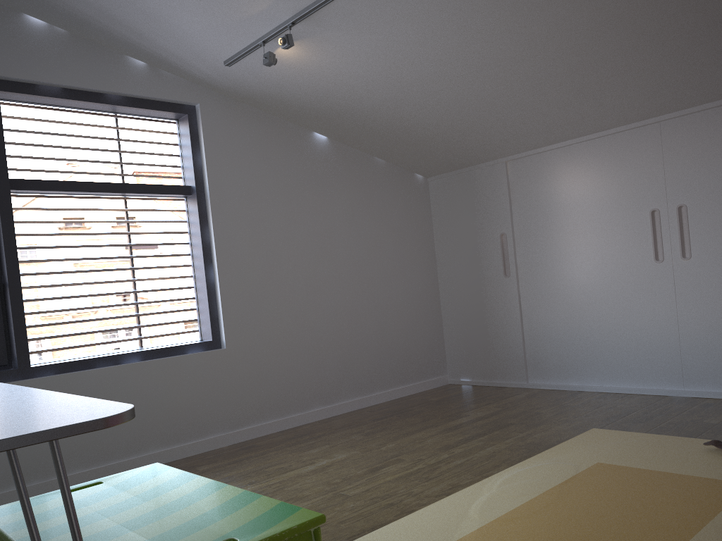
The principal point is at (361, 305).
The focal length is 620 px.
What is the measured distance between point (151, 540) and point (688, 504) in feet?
6.07

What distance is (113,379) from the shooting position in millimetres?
3424

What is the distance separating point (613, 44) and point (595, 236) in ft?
4.79

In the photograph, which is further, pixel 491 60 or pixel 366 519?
pixel 491 60

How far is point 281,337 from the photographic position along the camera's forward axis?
13.8 ft

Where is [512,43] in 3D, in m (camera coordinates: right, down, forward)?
(0.77, -1.34, 3.19)

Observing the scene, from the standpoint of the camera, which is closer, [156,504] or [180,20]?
[156,504]

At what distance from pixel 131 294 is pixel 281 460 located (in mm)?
1331

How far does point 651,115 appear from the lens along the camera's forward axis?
387 centimetres

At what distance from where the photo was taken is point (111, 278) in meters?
3.62

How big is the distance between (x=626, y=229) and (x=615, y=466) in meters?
1.98

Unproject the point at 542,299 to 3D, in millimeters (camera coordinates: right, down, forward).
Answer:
(1345, -43, 4624)

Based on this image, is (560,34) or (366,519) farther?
(560,34)

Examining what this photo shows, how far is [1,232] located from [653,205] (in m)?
3.78

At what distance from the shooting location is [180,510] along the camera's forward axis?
4.68 ft

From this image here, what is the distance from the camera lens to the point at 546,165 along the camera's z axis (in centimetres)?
450

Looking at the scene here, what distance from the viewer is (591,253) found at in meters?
4.32

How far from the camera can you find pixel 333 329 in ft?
14.8

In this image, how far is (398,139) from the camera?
450 cm

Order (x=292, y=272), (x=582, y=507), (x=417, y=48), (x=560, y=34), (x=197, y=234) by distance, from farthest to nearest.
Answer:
(x=292, y=272) > (x=197, y=234) > (x=417, y=48) > (x=560, y=34) > (x=582, y=507)

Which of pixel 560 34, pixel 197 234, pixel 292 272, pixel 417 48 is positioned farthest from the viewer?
pixel 292 272

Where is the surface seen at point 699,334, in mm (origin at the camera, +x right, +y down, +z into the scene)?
(2089, 182, 3849)

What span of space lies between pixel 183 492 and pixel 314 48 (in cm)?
259
